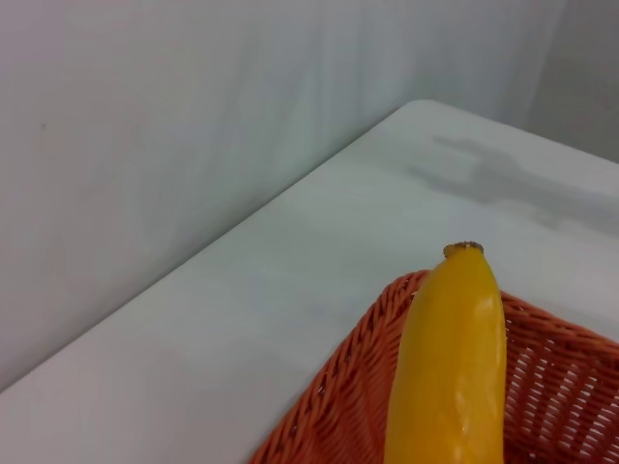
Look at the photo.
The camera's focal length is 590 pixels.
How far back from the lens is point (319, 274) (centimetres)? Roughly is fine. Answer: 48 cm
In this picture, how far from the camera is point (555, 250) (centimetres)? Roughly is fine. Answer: 51 cm
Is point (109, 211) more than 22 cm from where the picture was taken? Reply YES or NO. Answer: YES
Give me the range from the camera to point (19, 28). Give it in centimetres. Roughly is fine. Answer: 31 cm
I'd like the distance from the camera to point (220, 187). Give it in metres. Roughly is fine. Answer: 0.49 m
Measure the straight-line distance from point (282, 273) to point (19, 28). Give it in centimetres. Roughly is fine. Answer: 25 cm
